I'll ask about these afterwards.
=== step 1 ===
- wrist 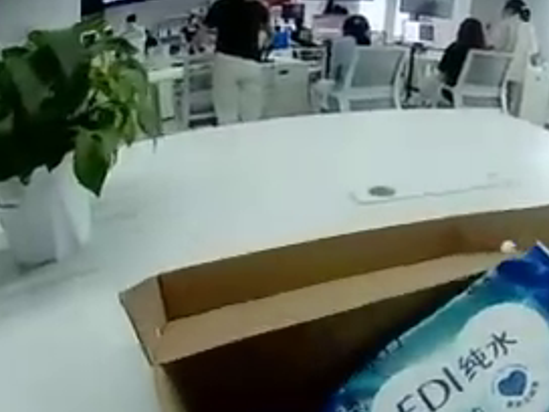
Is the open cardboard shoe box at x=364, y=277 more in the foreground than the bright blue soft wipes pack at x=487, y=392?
nope
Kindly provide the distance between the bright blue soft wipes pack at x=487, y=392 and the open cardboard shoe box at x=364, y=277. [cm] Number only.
20
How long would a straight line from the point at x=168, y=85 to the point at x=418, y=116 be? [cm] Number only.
256
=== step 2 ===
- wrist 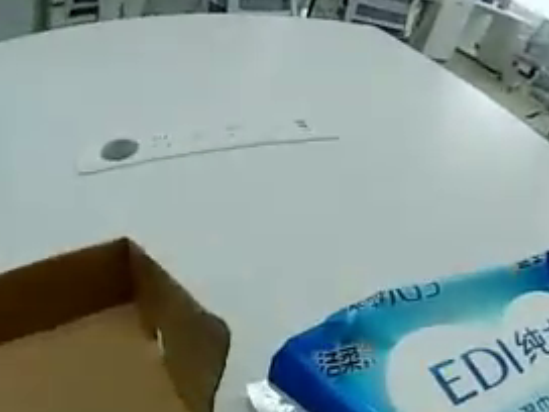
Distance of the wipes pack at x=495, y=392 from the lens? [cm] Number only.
12
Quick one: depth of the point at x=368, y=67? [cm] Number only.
75
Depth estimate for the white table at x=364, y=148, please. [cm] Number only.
49
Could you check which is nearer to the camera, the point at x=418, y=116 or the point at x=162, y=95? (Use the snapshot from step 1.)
point at x=418, y=116
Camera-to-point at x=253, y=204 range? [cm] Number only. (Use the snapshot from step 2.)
37
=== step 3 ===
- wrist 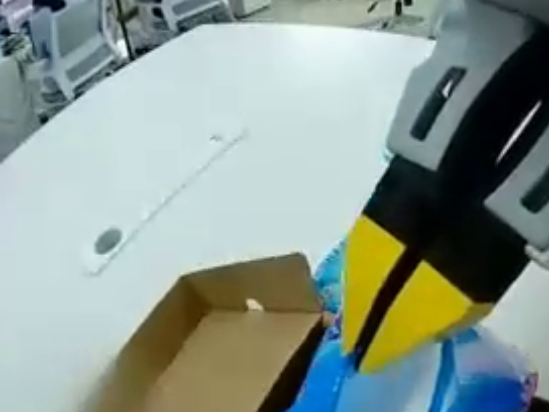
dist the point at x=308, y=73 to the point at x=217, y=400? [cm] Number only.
61
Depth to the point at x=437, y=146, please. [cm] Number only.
12
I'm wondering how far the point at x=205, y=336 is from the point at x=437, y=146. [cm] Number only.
27
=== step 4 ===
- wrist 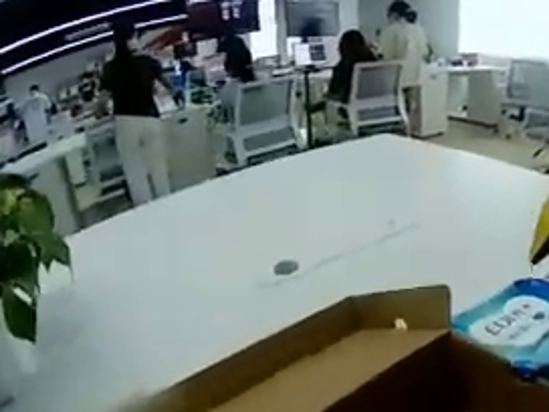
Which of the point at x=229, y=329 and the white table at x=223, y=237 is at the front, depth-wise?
point at x=229, y=329
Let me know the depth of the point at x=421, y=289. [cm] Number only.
36
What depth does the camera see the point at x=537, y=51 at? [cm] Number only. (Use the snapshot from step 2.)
344
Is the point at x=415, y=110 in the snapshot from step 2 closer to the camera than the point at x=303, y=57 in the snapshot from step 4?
yep
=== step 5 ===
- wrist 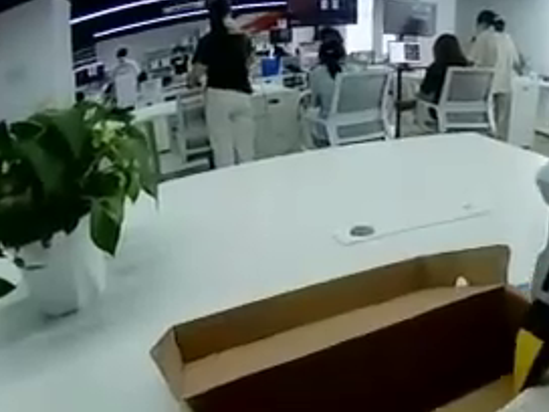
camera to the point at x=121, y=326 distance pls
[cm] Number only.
54
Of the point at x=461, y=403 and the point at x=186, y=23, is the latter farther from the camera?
yep
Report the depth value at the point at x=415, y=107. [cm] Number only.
349
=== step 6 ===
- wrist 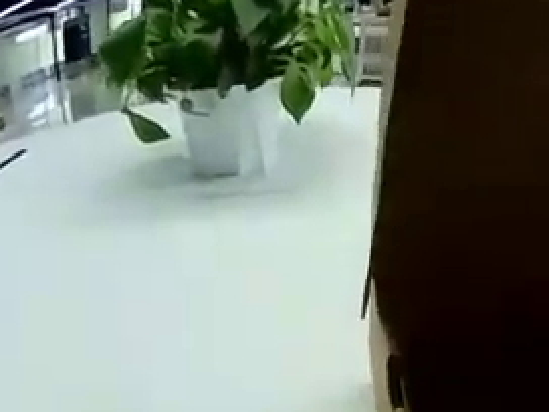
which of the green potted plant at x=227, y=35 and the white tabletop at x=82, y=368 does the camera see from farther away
green potted plant
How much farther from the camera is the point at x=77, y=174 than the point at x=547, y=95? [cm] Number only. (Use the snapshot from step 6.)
59
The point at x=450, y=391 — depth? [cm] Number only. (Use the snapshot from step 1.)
19
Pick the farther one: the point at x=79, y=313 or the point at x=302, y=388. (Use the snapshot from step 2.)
point at x=79, y=313
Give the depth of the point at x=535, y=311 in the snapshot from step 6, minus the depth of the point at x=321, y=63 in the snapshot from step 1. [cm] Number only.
-289
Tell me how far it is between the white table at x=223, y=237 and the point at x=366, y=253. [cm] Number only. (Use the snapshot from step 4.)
29
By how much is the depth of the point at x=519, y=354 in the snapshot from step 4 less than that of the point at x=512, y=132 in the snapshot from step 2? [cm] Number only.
32
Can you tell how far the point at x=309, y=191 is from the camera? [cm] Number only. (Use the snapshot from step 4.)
95
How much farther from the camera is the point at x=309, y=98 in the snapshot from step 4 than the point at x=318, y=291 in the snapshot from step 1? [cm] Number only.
350
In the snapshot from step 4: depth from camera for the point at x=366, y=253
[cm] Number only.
65
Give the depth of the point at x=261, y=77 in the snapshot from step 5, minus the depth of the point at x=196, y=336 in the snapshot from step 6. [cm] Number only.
512
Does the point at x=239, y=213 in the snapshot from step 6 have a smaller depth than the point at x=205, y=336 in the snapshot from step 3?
nope
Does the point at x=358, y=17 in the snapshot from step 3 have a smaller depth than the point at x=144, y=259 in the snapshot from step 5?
nope
